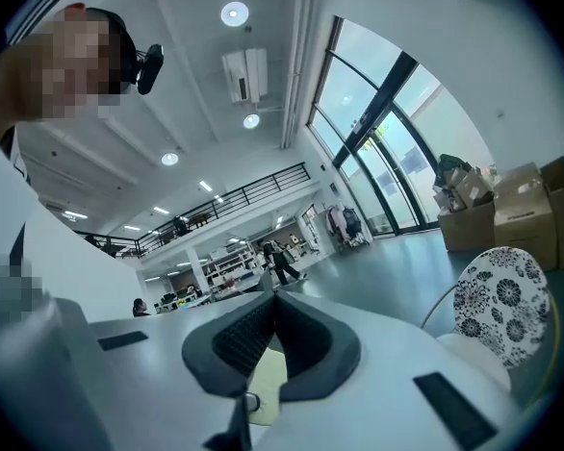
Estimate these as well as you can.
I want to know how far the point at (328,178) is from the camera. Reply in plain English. The point at (328,178) is at a depth of 4.44 meters.
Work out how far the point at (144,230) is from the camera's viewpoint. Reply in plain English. From the viewpoint of this photo, the point at (144,230) is 6.84 meters away.
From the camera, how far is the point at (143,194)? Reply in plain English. The depth of the point at (143,194) is 4.64 meters.
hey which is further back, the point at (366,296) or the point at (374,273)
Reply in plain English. Between the point at (366,296) and the point at (374,273), the more distant from the lens is the point at (374,273).
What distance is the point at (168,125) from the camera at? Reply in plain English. Relative to the camera, the point at (168,125) sits at a depth of 3.32 meters.
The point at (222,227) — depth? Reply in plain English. From where the picture was taken, the point at (222,227) is about 4.78 meters away.
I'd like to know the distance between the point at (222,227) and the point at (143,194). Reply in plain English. In the real scene, the point at (222,227) and the point at (143,194) are separated by 4.08 meters, point to point.
